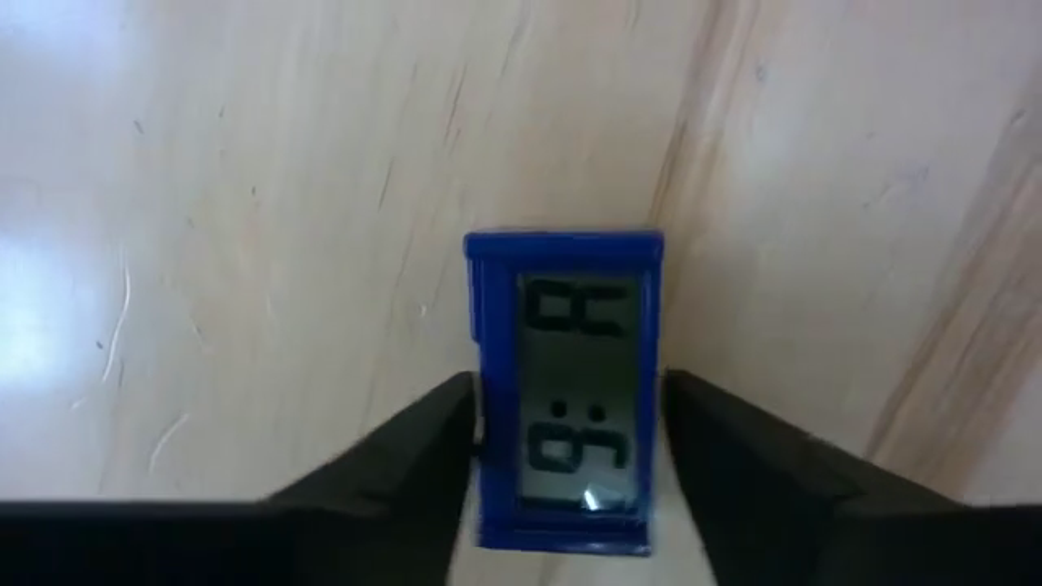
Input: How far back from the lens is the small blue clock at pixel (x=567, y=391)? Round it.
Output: 9 centimeters.
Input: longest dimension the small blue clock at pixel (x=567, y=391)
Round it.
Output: 6 centimeters.
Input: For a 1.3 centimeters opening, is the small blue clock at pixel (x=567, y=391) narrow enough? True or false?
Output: False.
